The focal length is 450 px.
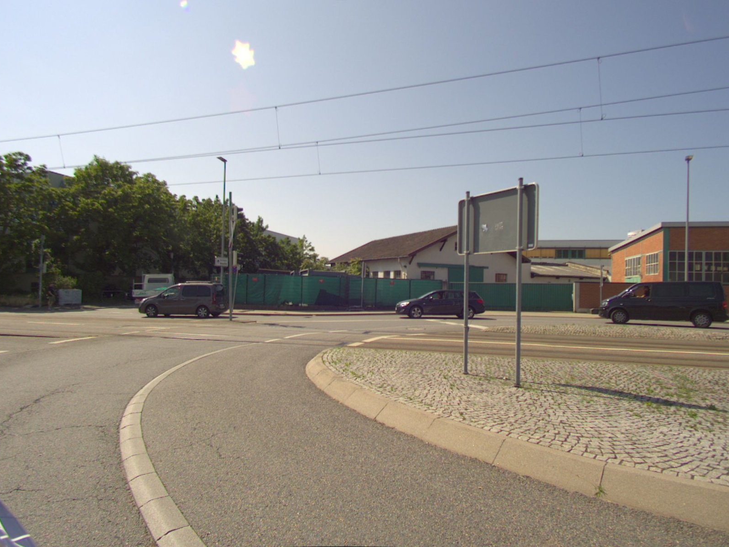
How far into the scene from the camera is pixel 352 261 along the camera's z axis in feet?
163

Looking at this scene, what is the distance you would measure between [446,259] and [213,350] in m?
33.1

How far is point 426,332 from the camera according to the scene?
16.9 metres

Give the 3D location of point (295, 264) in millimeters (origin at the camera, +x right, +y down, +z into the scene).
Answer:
(-11531, -1452, 74932)

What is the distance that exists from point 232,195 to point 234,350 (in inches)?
398

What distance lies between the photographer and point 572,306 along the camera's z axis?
98.7 ft

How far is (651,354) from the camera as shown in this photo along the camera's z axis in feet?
39.5

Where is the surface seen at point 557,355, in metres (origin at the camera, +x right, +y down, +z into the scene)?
(4.86, 2.00, 11.73)

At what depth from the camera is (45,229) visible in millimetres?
31982

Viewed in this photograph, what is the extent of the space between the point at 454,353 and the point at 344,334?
502cm

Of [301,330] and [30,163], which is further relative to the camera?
[30,163]

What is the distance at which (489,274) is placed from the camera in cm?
4423

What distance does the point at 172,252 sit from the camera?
4445 cm

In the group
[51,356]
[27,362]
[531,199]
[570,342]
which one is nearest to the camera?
[531,199]

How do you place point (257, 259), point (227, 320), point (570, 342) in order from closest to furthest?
point (570, 342), point (227, 320), point (257, 259)

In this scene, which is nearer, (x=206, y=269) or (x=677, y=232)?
(x=677, y=232)

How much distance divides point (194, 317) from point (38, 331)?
758 centimetres

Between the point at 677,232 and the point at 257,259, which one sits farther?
the point at 257,259

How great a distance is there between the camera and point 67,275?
37615 millimetres

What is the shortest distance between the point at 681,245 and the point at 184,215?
3991 cm

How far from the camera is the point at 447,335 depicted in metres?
15.8

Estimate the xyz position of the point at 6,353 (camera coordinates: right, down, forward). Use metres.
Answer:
(-8.49, 1.84, 10.42)

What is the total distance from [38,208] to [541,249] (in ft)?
122
